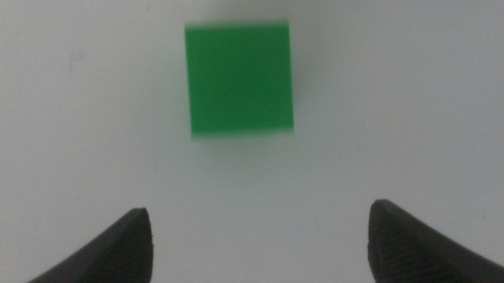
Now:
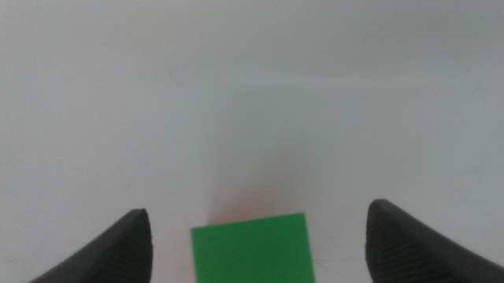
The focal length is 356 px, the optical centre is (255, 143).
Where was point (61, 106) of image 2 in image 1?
[211, 255]
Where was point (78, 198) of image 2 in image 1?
out of view
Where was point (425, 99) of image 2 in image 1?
out of view
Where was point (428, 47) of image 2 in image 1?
out of view
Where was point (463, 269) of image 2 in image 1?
on the gripper
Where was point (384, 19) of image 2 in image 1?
out of view
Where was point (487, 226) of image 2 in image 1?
out of view
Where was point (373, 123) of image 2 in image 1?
out of view
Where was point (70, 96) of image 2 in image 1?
[220, 243]
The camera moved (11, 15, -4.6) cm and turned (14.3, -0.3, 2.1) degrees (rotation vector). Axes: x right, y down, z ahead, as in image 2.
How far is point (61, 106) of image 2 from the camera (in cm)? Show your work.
In image 1: (211, 255)
Lens distortion: small
With the camera's turn undone = (211, 255) rotated by (-14.3, 0.3, -2.1) degrees = (214, 365)
Shift in y = 365 - 106 = 259 px
Pixels from centre = 365 - 143 = 222 px
Depth = (focal length · move down - pixels from centre · move ahead) / shift = (356 · 15 - 222 · (-4.6)) / 259 = (5340 - (-1021.2)) / 259 = 6361.2 / 259 = 24.6 cm
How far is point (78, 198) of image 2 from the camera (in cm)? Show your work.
In image 1: out of view, so can't triangulate
Depth ≈ 23.4 cm
